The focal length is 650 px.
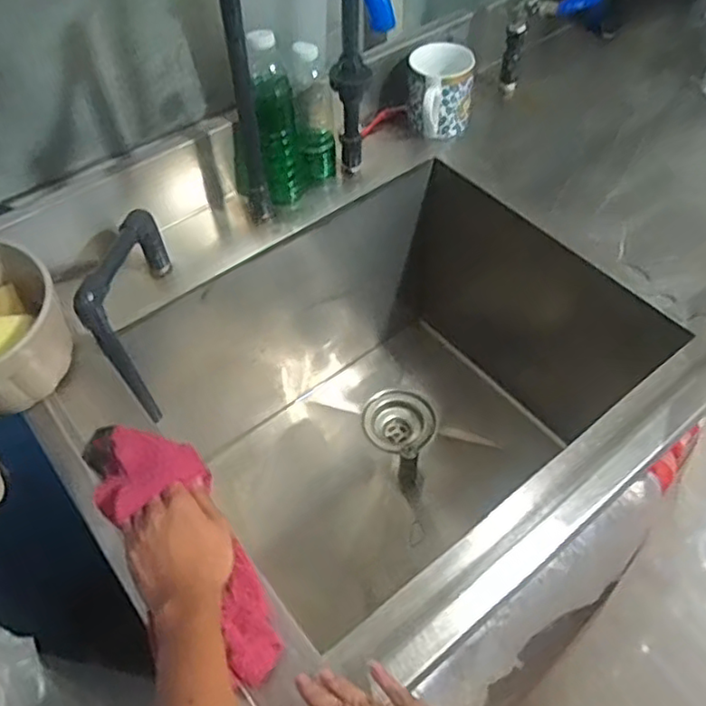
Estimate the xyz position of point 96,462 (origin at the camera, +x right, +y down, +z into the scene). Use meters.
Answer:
(-0.247, 0.106, 0.623)

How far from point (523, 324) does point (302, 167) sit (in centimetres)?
39.4

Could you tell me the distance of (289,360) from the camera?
107.7 centimetres

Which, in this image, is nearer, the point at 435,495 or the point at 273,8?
the point at 273,8

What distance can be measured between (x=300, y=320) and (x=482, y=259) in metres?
0.318

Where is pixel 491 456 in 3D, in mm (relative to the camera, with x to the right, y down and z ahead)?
(220, 165, 1028)

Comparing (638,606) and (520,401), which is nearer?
(638,606)

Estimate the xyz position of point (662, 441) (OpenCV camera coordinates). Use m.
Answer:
(0.300, 0.086, 0.626)

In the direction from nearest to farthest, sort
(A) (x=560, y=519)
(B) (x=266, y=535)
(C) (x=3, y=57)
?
(A) (x=560, y=519) < (C) (x=3, y=57) < (B) (x=266, y=535)

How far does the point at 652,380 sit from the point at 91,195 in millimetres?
652

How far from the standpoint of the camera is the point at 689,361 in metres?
0.675

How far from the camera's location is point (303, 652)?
52.5cm

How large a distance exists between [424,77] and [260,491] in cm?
64.5

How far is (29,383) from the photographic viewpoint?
2.042 feet

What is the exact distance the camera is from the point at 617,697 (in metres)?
0.767

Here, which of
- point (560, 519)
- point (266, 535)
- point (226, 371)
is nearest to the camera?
point (560, 519)

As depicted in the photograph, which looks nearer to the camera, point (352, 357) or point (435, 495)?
point (435, 495)

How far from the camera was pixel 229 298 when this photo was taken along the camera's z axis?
1.022 metres

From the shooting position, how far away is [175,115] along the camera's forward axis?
892 mm

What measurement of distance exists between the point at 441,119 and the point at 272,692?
73.4cm

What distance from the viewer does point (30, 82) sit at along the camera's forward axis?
76.0cm

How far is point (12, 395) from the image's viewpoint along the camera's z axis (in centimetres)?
60.6

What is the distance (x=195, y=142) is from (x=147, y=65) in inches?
5.37
